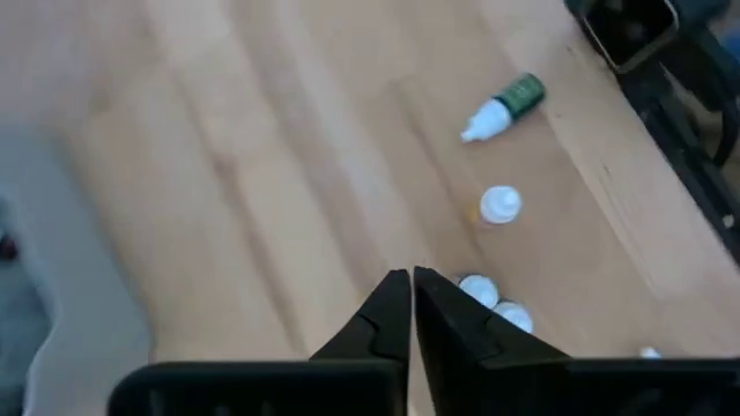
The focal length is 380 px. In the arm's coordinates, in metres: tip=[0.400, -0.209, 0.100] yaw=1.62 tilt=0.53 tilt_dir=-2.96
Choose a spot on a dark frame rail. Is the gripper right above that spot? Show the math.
Dark frame rail: at (682, 128)
Spot straight below the gripper: (405, 278)
Gap right in the image ≈ 0.153 m
Gap up in the image ≈ 0.081 m
Image right, in the arm's axes = (cos(yaw), sin(yaw)) = (cos(1.62), sin(1.62)) = (-0.049, 0.999)
Image up, in the arm's axes = (-sin(yaw), cos(yaw)) = (-0.999, -0.049)
Move = gap right × image right + gap up × image up = 0.153 × (-0.049, 0.999) + 0.081 × (-0.999, -0.049) = (-0.088, 0.149) m
New position = tip + move = (0.400, -0.209) + (-0.088, 0.149) = (0.312, -0.060) m
Length of the move = √((-0.088)² + 0.149²) = 0.173 m
Lined up (within 0.02 m)? 0.173 ≥ 0.02, so no
